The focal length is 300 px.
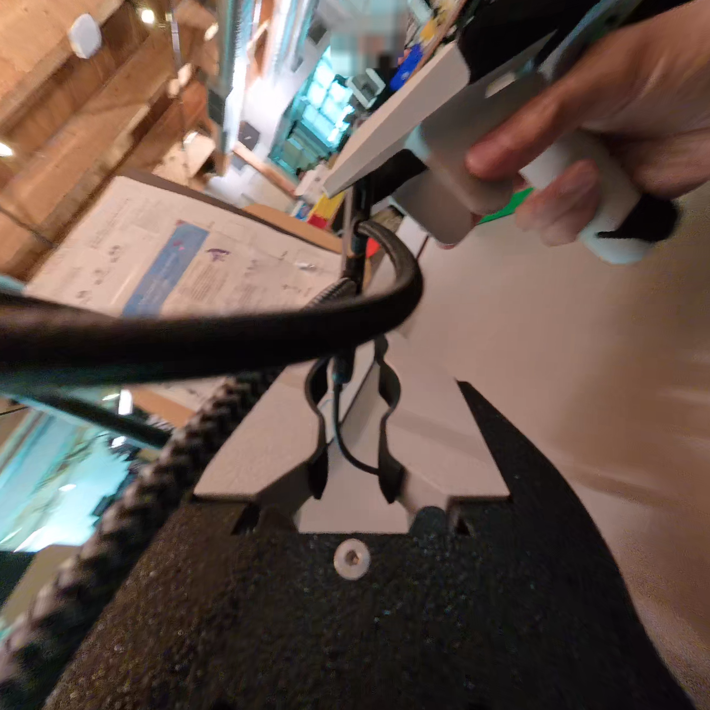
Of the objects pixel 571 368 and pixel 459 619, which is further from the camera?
pixel 571 368

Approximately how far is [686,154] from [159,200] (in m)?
0.596

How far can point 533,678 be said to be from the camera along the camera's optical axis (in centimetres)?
3.9

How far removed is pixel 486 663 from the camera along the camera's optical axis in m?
0.040

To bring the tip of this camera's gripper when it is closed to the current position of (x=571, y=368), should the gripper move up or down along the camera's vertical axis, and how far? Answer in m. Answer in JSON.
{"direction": "down", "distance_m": 0.024}

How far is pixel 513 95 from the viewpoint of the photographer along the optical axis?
0.396ft

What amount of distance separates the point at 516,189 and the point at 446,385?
0.520 ft

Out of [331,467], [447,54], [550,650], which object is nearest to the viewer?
[550,650]

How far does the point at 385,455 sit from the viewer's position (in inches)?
2.93

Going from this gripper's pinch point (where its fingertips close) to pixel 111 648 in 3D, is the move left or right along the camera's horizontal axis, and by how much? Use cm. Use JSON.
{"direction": "left", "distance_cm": 3.4}

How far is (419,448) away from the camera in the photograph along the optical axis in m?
0.074

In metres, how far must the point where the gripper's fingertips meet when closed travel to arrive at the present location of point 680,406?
0.178

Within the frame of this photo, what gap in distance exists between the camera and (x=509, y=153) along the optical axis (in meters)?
0.115

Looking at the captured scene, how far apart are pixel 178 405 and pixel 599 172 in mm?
455

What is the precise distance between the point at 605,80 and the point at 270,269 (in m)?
0.395

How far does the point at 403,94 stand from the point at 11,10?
4.137m

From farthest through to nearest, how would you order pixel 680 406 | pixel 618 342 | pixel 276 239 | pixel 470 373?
pixel 276 239, pixel 470 373, pixel 618 342, pixel 680 406

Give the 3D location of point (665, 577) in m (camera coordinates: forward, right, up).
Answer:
(0.134, 0.140, -0.100)

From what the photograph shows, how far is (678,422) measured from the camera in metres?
0.156

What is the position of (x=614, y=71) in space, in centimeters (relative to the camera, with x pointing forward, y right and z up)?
(10.6, 9.3, 10.1)

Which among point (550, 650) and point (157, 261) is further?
point (157, 261)

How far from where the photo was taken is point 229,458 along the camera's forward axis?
0.234ft

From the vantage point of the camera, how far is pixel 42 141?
315.7 cm

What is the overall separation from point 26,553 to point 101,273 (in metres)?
1.597

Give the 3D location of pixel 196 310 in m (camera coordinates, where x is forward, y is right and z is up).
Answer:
(0.423, -0.224, 0.063)

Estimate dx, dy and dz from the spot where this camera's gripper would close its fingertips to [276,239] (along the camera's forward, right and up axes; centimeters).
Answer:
(29.8, -11.9, 16.0)

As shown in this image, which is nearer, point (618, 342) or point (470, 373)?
point (618, 342)
